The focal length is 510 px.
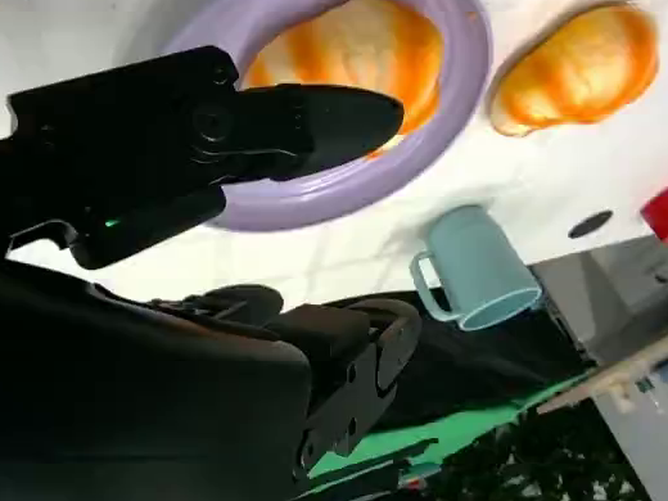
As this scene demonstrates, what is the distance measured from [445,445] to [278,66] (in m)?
1.15

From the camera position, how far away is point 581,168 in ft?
1.58

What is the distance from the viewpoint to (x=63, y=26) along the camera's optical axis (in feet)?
0.65

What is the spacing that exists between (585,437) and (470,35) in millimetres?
4250

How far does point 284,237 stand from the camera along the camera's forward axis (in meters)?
0.40

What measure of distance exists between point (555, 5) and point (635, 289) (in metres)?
1.77

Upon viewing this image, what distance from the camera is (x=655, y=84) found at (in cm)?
39.7

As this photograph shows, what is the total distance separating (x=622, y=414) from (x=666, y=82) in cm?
236.6

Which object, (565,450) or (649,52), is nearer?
(649,52)

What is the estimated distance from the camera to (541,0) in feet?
0.92

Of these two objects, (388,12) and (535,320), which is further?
(535,320)

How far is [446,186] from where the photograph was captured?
424 mm

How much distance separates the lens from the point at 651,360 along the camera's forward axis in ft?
5.82

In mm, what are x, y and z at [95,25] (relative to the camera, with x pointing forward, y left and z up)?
(203, 99, 94)

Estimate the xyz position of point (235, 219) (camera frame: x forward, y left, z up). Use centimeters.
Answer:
(32.8, 6.4, 2.1)

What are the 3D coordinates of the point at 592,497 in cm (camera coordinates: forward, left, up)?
(380.0, -193.0, -185.0)

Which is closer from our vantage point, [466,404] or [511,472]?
[466,404]

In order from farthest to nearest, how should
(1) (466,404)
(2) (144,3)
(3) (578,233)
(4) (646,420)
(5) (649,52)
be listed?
(4) (646,420) > (1) (466,404) > (3) (578,233) > (5) (649,52) > (2) (144,3)

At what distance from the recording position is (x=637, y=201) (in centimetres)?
60.8

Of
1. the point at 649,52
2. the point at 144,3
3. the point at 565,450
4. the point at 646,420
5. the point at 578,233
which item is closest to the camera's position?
the point at 144,3

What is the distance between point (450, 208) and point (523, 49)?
0.17 metres

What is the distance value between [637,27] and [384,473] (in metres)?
1.20

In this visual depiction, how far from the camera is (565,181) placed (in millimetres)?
493
